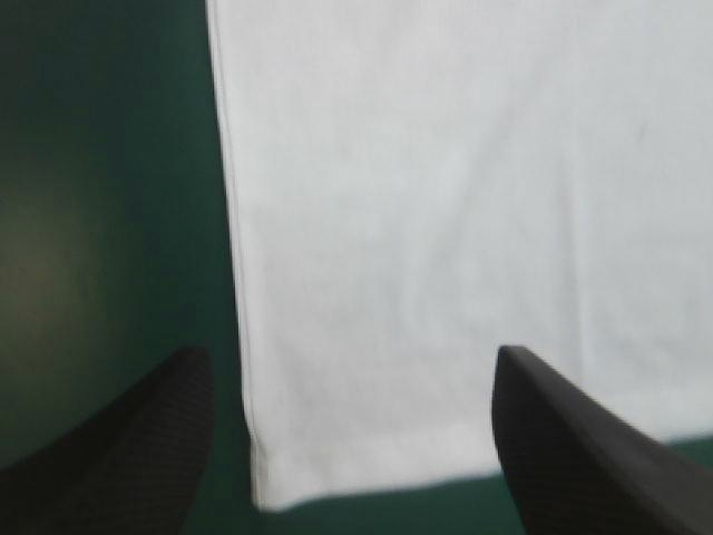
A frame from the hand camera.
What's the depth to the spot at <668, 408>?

27.3 cm.

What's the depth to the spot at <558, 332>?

26.2 cm.

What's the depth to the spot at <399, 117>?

24.5 cm.

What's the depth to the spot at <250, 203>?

23.8 cm.

